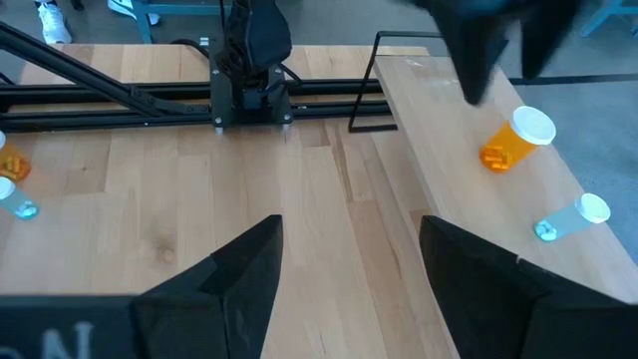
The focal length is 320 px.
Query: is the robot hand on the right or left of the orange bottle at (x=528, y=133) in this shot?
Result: left
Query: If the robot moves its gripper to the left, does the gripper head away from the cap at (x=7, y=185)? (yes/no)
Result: no
